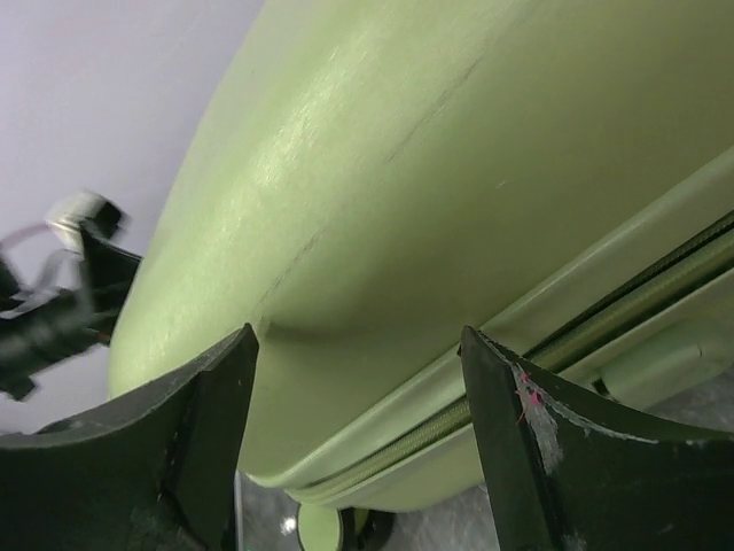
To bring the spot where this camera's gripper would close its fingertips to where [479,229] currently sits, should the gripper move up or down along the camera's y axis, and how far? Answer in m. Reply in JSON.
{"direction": "up", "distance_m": 0.034}

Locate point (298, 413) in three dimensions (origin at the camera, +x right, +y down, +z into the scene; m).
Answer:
(-0.026, 0.054, 0.178)

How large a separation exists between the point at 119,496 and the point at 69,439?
0.011 meters

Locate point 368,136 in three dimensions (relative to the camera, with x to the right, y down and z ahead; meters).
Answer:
(0.001, -0.038, 0.120)

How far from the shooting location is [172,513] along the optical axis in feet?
0.273

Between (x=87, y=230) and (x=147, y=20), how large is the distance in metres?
0.266

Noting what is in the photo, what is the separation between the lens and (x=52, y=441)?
6.0 centimetres

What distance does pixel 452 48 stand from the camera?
0.106 meters

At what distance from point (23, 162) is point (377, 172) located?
0.574m

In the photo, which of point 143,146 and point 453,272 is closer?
point 453,272

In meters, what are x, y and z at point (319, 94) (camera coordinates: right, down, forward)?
(-0.013, -0.052, 0.127)

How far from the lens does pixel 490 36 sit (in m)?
0.102

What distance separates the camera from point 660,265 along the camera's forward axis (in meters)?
0.129

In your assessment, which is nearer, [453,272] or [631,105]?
[631,105]

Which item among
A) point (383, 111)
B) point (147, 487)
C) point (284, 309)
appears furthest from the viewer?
point (284, 309)

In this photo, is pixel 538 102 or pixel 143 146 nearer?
pixel 538 102

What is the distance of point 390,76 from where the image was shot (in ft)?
0.377

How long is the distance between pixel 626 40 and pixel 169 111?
1.774ft

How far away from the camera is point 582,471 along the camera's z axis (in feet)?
0.227

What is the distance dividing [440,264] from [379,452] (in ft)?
0.325

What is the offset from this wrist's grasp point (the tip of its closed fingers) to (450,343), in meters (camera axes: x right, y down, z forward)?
(0.031, 0.002, 0.004)

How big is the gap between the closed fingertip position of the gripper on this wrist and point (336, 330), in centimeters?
0.8

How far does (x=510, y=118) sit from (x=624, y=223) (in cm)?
4.5

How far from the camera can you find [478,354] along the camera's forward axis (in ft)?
0.421

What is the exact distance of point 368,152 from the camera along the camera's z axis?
0.120 m

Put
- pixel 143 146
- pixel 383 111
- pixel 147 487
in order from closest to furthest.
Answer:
1. pixel 147 487
2. pixel 383 111
3. pixel 143 146

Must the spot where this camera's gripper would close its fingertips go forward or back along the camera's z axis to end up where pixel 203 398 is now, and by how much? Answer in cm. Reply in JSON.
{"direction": "back", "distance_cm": 5.0}
